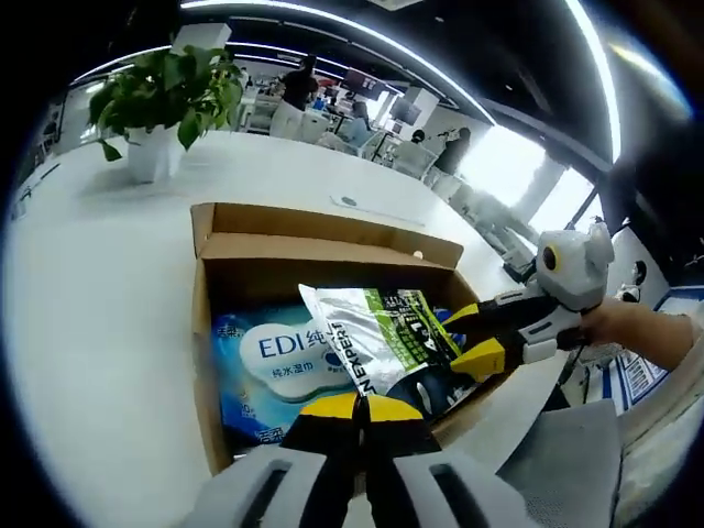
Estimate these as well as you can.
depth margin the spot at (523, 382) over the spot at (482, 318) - 13.2 centimetres
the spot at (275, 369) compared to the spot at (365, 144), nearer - The spot at (275, 369)
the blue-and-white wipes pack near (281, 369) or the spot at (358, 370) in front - The spot at (358, 370)
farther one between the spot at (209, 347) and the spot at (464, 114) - The spot at (464, 114)
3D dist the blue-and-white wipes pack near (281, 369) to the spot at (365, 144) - 280.3 centimetres
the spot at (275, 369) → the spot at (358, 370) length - 7.3 centimetres
